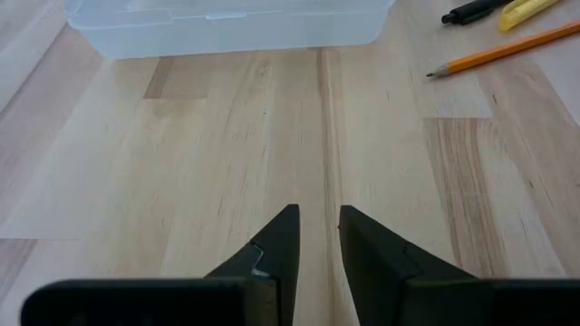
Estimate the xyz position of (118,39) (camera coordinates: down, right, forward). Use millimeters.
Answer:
(-91, -125, 209)

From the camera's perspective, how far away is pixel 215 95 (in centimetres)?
19.5

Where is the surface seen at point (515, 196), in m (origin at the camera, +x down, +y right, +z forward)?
(0.015, 0.114, 0.148)

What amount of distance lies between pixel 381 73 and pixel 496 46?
3.54 inches

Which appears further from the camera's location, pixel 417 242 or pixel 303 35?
pixel 303 35

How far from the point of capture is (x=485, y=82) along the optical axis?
190mm

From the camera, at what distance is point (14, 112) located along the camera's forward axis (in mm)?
193

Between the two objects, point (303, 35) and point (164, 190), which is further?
point (303, 35)

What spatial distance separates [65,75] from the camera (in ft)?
0.69

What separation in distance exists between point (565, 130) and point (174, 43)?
257mm

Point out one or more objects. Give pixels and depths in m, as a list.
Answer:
- tray (227,23): 0.208 m

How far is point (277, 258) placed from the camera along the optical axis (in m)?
0.07

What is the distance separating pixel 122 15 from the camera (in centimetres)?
20.1

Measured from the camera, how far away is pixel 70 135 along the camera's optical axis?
182 mm

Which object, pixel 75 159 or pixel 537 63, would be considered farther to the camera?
pixel 537 63

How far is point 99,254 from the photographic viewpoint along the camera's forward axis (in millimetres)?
141

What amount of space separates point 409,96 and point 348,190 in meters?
0.08

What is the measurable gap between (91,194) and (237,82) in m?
0.11
